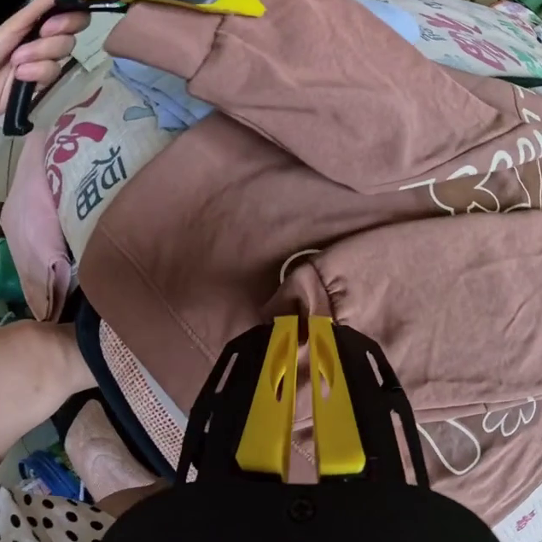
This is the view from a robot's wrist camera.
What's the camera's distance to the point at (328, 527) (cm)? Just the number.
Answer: 3.0
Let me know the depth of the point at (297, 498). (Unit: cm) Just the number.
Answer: 3.8
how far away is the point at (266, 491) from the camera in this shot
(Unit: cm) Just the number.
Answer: 4.0
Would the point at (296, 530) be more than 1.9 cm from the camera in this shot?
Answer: Yes.
